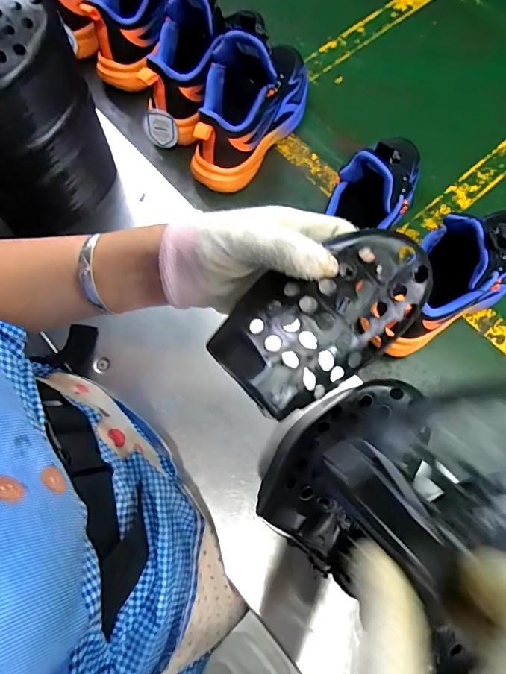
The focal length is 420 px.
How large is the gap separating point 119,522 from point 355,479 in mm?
216

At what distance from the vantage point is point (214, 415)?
18.17 inches

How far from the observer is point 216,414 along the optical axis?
462mm

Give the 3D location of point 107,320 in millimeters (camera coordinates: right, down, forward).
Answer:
(-171, -20, 492)

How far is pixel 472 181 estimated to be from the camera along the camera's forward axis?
1.929 feet

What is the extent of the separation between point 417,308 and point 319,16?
2.707 feet

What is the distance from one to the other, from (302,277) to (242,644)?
0.697 meters

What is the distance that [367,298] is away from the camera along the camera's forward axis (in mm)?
245

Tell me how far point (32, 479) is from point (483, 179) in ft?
2.102

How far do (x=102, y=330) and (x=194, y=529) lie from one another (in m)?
0.242

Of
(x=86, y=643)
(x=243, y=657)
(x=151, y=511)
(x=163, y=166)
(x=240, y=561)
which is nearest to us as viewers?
(x=86, y=643)

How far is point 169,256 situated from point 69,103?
0.963 ft

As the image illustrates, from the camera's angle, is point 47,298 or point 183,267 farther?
point 47,298

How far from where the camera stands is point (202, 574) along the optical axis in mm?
401

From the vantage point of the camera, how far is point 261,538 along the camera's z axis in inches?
16.60

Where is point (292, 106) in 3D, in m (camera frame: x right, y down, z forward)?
(0.054, -0.319, 0.582)

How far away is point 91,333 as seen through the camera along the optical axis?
1.591ft

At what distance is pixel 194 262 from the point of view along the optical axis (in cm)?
25.6

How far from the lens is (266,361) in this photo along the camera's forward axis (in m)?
0.233

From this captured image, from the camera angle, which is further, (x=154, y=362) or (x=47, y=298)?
(x=154, y=362)

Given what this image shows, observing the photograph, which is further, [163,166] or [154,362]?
[163,166]

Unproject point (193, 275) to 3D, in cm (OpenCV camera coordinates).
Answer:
(-3.7, -3.9, 26.6)

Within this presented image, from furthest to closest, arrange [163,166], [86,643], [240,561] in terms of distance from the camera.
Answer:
1. [163,166]
2. [240,561]
3. [86,643]
